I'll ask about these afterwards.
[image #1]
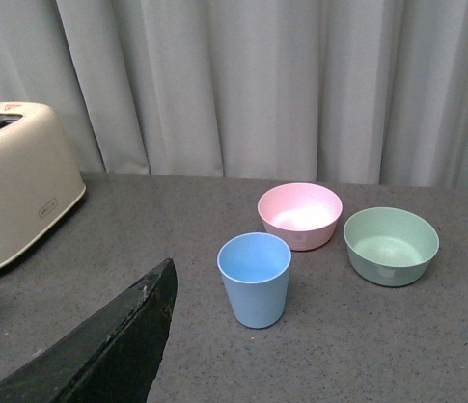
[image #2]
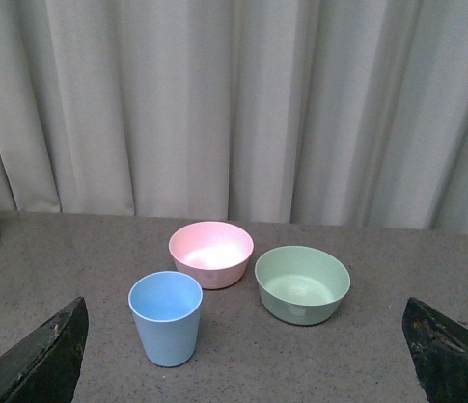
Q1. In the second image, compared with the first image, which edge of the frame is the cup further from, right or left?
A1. right

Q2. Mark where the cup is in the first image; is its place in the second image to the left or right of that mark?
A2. left

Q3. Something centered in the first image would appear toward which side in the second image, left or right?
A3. left

